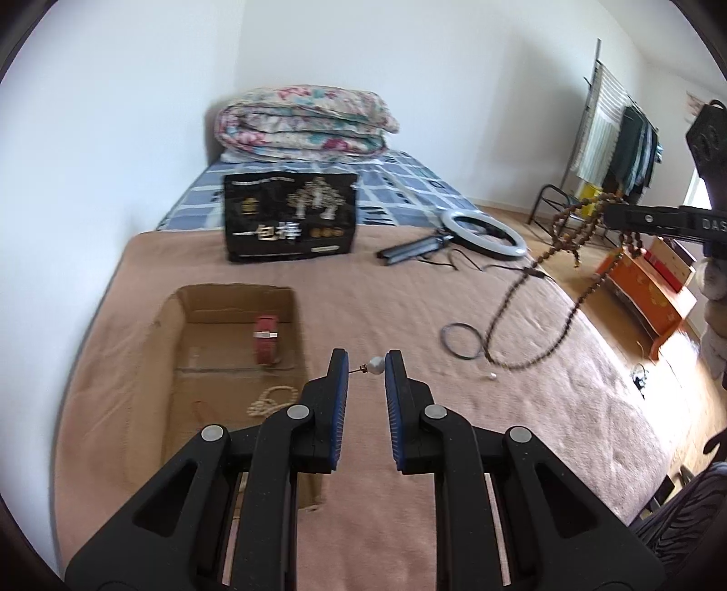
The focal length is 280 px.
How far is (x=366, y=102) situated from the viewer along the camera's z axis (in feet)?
3.070

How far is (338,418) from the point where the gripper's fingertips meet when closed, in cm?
5.2

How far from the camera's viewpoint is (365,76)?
4.032 ft

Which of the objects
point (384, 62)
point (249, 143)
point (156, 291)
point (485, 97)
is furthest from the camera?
point (485, 97)

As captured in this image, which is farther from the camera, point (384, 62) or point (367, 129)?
point (384, 62)

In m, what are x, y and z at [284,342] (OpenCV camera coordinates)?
(-0.103, 0.070, 0.343)

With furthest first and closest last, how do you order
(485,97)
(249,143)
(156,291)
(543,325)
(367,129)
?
(485,97)
(367,129)
(249,143)
(543,325)
(156,291)

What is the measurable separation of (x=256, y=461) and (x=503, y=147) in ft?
7.158

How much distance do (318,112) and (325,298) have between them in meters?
0.850

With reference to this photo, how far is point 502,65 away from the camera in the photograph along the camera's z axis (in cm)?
125.2

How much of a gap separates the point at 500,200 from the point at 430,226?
5.300ft

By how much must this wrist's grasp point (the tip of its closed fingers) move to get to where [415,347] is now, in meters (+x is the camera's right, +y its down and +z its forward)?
(0.070, 0.048, 0.248)

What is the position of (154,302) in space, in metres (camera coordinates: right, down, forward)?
(-0.329, 0.024, 0.349)

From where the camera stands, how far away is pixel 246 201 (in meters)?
0.411

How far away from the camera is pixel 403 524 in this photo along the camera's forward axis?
0.195 metres

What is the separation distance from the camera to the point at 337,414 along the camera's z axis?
81 mm

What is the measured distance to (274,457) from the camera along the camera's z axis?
58 millimetres

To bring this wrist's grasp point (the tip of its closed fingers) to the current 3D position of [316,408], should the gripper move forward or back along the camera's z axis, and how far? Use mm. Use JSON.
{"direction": "back", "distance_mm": 48}

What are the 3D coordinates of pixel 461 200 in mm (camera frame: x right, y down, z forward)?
(368, -329, 986)

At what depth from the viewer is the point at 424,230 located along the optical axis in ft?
2.177

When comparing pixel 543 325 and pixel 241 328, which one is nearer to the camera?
pixel 241 328

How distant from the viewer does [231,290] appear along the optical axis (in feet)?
1.069

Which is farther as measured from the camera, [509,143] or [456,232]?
[509,143]

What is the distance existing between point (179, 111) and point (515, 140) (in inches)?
80.63

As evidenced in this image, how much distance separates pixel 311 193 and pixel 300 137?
710 millimetres

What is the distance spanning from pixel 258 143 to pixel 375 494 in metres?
1.119

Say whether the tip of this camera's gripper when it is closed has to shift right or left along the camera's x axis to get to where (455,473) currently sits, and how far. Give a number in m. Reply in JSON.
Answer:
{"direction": "right", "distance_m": 0.022}
